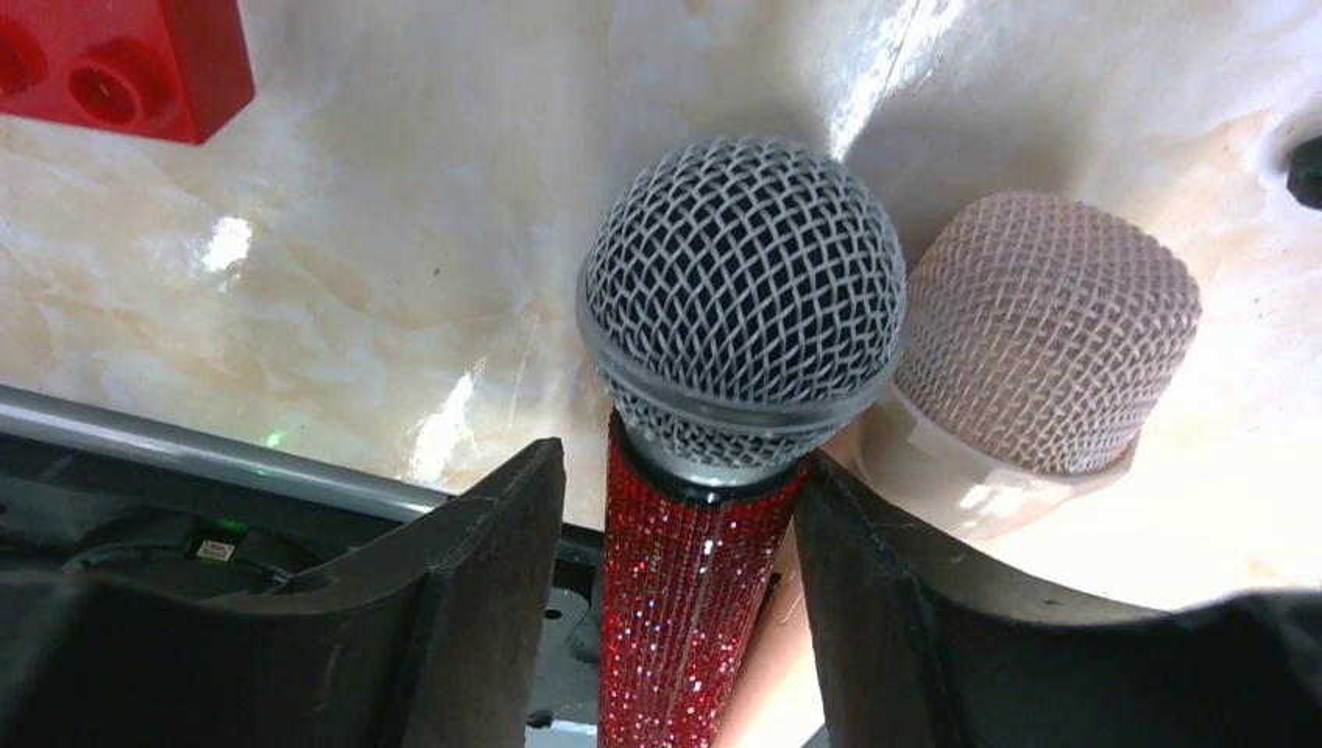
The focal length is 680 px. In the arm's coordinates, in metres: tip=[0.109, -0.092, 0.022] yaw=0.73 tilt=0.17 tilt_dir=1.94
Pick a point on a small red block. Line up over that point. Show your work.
Small red block: pixel (122, 66)
Going straight down, the gripper lands at: (671, 461)
Gap right in the picture ≈ -0.070 m
Gap up in the picture ≈ 0.087 m
Picture right, in the arm's axes = (cos(yaw), sin(yaw)) = (cos(0.73), sin(0.73)) = (0.745, 0.667)
Picture up, in the arm's axes = (-sin(yaw), cos(yaw)) = (-0.667, 0.745)
Move = gap right × picture right + gap up × picture up = -0.070 × (0.745, 0.667) + 0.087 × (-0.667, 0.745) = (-0.110, 0.018) m
New position = tip + move = (0.109, -0.092) + (-0.110, 0.018) = (-0.001, -0.074) m
Length of the move = √((-0.110)² + 0.018²) = 0.111 m
Lined up already (within 0.02 m)? 0.111 ≥ 0.02, so no
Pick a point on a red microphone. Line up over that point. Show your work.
Red microphone: pixel (741, 276)
Going straight down, the gripper lands at: (671, 461)
Gap right in the picture ≈ 0.007 m
Gap up in the picture ≈ 0.063 m
Picture right, in the arm's axes = (cos(yaw), sin(yaw)) = (cos(0.73), sin(0.73)) = (0.745, 0.667)
Picture up, in the arm's axes = (-sin(yaw), cos(yaw)) = (-0.667, 0.745)
Move = gap right × picture right + gap up × picture up = 0.007 × (0.745, 0.667) + 0.063 × (-0.667, 0.745) = (-0.037, 0.052) m
New position = tip + move = (0.109, -0.092) + (-0.037, 0.052) = (0.072, -0.040) m
Length of the move = √((-0.037)² + 0.052²) = 0.064 m
Lined up already (within 0.02 m)? 0.064 ≥ 0.02, so no
